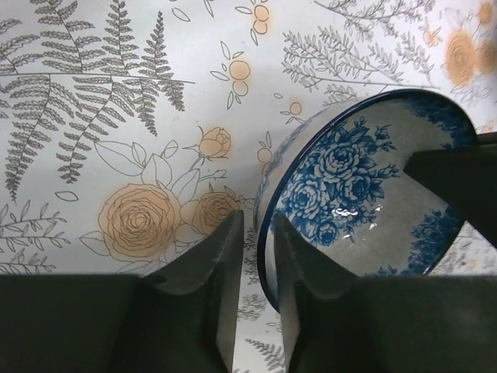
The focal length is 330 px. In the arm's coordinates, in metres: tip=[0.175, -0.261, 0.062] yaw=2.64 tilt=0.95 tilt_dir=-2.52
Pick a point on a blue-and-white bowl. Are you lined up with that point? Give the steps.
Blue-and-white bowl: at (335, 177)
Spot straight below the gripper: (218, 208)
Offset right in the picture ≈ 0.056 m
Offset up in the picture ≈ 0.019 m
Picture right, in the arm's axes = (cos(yaw), sin(yaw)) = (cos(2.64), sin(2.64)) = (-0.877, 0.481)
Picture up, in the arm's axes = (-sin(yaw), cos(yaw)) = (-0.481, -0.877)
Move = offset right · picture right + offset up · picture up = 0.056 · (-0.877, 0.481) + 0.019 · (-0.481, -0.877) = (-0.058, 0.010) m
New position = tip + move = (0.175, -0.261) + (-0.058, 0.010) = (0.117, -0.251) m
Distance to move = √((-0.058)² + 0.010²) = 0.059 m
Lined up (within 0.02 m)? 0.059 ≥ 0.02, so no
